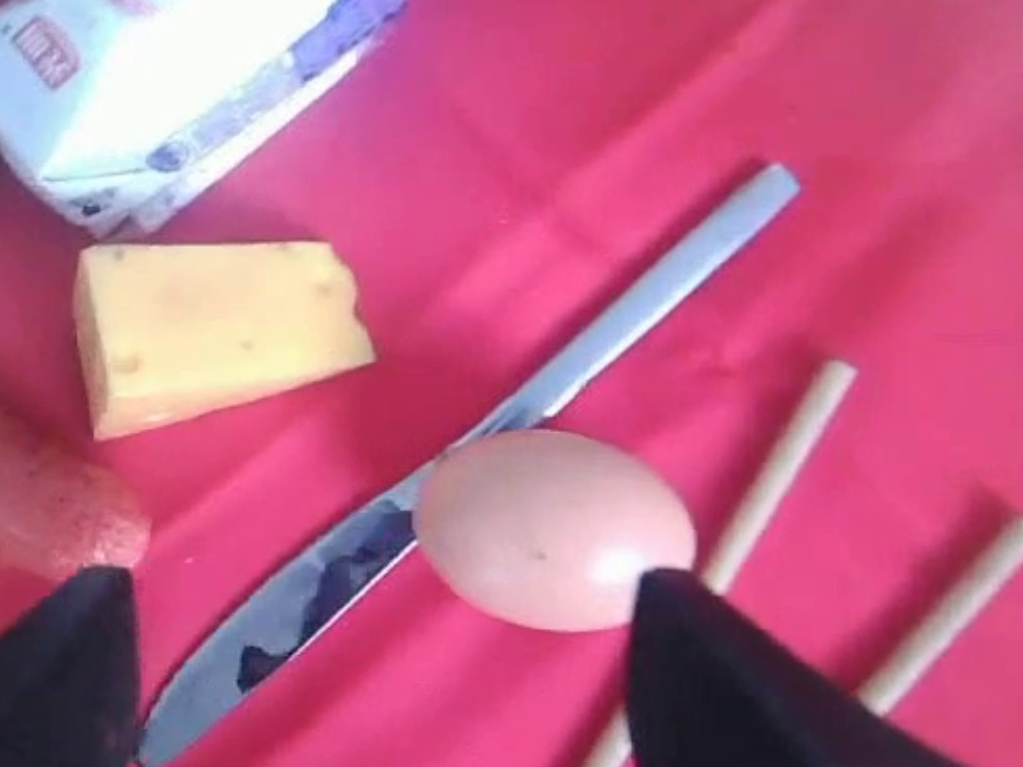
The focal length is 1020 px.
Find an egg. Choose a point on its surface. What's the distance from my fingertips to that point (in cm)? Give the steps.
Where the fingertips would meet: at (392, 645), depth ≈ 12.0 cm
Egg: at (555, 526), depth ≈ 20.7 cm
Forward = object depth - fingertip depth = 20.7 - 12.0 = 8.7 cm
Right of the fingertips ≈ 3.4 cm
Down from the fingertips ≈ 0.0 cm
Straight-line distance = √(forward² + right² + down²) = √(8.7² + 3.4² + 0.0²) = 9.3 cm
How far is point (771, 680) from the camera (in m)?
0.090
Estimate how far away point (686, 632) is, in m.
0.100
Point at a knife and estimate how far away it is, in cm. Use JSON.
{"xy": [555, 382], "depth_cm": 24.7}
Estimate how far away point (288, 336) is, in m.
0.238
